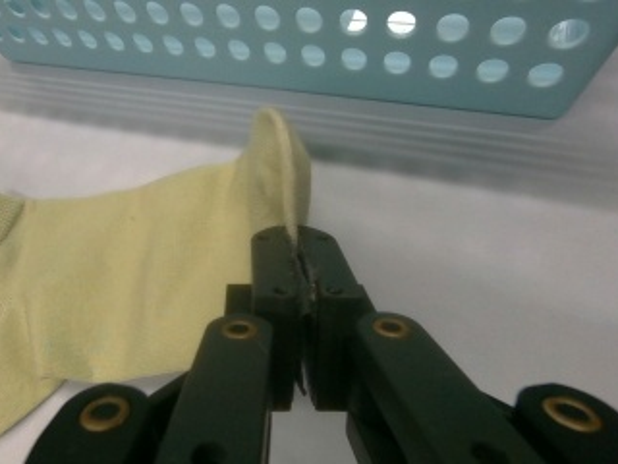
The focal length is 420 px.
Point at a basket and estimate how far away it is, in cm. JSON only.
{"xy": [505, 57], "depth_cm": 12.9}
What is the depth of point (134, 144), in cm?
18.5
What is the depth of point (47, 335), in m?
0.15
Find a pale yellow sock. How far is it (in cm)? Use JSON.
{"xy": [78, 296], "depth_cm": 15.3}
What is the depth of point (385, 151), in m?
0.16
